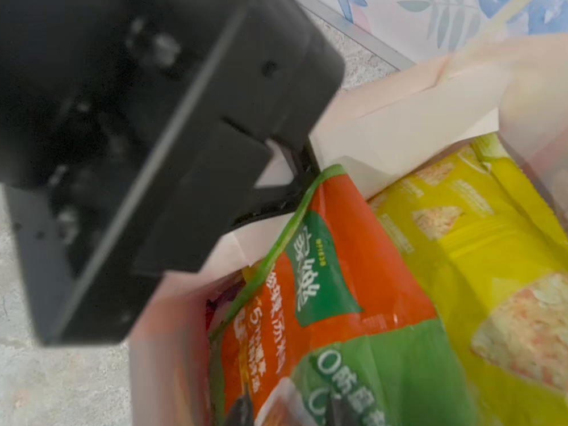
### Give a pixel on the flat yellow snack packet, and its distance along the optical axis in centimetres. If something is missing from the image, reply 'missing'.
(535, 308), 12 centimetres

### Estimate the camera's range to the surface at (416, 170). Answer in centimetres. Roughly is fine. Digits only.
17

### Along the viewing direction, how far away is the surface at (427, 232)? Answer in centimetres. Roughly is fine. Digits only.
15

